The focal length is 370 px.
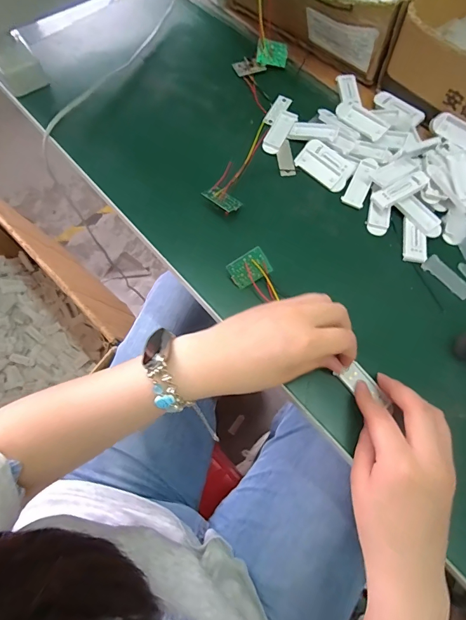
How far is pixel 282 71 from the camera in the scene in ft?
1.43

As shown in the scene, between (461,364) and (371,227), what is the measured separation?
0.15 metres

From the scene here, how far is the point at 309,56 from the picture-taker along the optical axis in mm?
442

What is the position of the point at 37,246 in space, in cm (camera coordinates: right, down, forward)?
(-35.1, -11.3, 65.8)

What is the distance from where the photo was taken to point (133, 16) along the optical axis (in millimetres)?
463

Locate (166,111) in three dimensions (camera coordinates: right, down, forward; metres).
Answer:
(-0.076, -0.226, 0.417)

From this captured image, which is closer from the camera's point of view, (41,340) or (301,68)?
(301,68)

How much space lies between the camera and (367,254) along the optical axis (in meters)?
0.36

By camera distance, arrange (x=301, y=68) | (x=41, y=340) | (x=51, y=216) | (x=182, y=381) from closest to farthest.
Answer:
1. (x=182, y=381)
2. (x=301, y=68)
3. (x=41, y=340)
4. (x=51, y=216)

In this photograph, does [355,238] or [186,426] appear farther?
[186,426]

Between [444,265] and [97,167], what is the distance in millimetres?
366

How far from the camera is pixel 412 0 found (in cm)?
33.9

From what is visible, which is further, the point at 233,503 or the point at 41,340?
the point at 41,340

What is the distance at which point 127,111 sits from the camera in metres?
0.41

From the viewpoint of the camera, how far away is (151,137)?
0.41 meters

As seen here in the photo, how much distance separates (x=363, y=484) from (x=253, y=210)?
25.8cm

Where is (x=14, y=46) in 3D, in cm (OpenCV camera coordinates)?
(-24.7, -29.8, 41.5)

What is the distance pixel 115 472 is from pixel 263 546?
0.632 ft

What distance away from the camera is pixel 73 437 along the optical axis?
298mm

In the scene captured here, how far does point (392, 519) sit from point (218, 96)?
1.470 feet

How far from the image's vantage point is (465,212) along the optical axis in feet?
1.16

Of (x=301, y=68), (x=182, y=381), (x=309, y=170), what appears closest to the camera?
(x=182, y=381)

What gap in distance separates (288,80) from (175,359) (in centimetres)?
36.4
